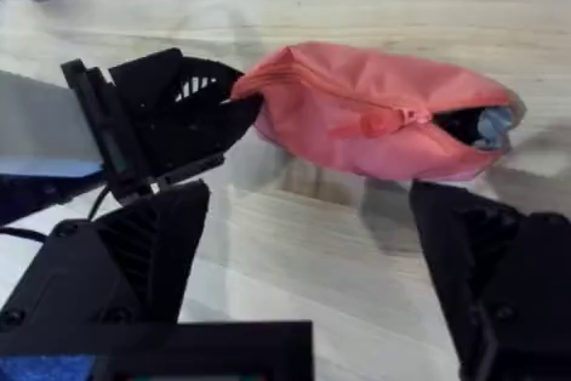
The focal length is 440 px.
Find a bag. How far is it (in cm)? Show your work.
Pixel: (386, 115)
Endpoints: (233, 88), (506, 138)
Span in pixels = sqrt((506 - 233)^2 + (138 - 88)^2) = 278 px
True span: about 20.0 cm
Distance from the camera = focal length * true span / span in pixels = 440 * 20.0 / 278 = 31.7 cm
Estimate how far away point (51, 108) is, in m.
0.263
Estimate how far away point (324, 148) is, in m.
0.341
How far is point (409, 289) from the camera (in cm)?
36.3
